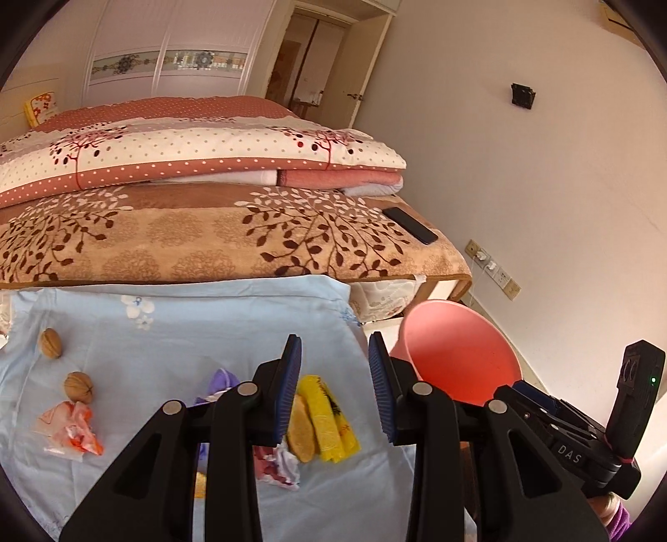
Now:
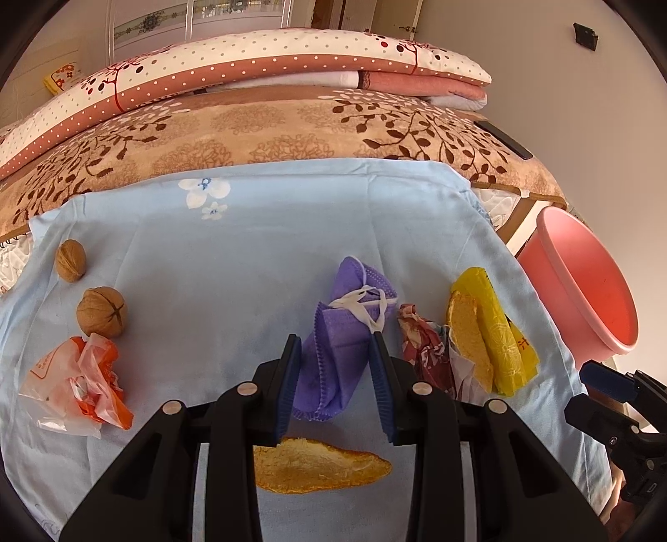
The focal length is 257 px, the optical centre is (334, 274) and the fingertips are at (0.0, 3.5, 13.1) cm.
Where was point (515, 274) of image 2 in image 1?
[360, 372]
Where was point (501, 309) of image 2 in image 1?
[327, 404]
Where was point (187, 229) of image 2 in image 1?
[127, 336]
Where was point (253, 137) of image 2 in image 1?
[175, 252]
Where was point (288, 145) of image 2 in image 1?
[200, 261]
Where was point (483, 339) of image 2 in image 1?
[312, 425]
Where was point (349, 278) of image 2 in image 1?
[218, 383]
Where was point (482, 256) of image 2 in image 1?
[335, 359]
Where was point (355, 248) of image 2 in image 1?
[231, 359]
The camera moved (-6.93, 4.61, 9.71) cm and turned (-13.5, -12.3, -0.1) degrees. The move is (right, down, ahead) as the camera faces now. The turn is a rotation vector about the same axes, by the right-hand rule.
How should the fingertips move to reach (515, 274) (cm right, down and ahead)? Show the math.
Match in image 1: (360, 372)
Lens distortion: too large to triangulate
Depth ≈ 18.9 cm
Right of the camera ≈ 16.2 cm
Down from the camera ≈ 0.0 cm
From the fingertips = (right, down, depth) - fingertips = (16.2, 0.0, 18.9) - (0.0, 3.5, 13.1) = (16.2, -3.5, 5.8) cm
Would the fingertips close on that exact spot? no
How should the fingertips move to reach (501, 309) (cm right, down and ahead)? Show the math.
Match in image 1: (327, 404)
Lens distortion: too large to triangulate
Depth ≈ 14.3 cm
Right of the camera ≈ 11.0 cm
Down from the camera ≈ 2.3 cm
From the fingertips = (right, down, depth) - fingertips = (11.0, 2.3, 14.3) - (0.0, 3.5, 13.1) = (11.0, -1.2, 1.2) cm
Would the fingertips close on that exact spot? no
